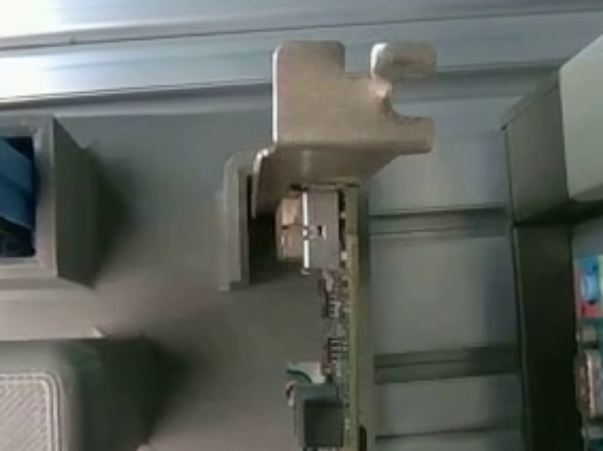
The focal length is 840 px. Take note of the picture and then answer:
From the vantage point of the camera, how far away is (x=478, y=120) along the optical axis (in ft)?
0.815

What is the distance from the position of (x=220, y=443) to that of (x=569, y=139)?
12.0cm

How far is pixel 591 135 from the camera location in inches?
6.97

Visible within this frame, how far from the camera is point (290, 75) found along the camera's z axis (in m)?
0.131

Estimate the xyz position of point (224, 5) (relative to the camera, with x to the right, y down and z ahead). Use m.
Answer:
(-0.022, -0.062, 0.249)

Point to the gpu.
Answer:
[346, 345]

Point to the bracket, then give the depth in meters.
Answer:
(350, 111), 0.130 meters

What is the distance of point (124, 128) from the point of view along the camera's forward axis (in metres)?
0.238

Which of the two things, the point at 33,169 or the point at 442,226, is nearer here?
the point at 33,169

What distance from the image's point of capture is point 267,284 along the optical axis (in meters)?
0.231

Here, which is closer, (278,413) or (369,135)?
(369,135)

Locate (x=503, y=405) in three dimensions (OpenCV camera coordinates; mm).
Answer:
(58, 52, 239)

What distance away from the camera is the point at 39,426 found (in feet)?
0.296

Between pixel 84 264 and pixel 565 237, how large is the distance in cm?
12.8

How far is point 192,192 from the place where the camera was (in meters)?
0.237

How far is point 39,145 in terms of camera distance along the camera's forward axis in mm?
196

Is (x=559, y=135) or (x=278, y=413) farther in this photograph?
(x=278, y=413)

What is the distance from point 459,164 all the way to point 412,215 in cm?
2.0

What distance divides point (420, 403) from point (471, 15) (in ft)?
0.367
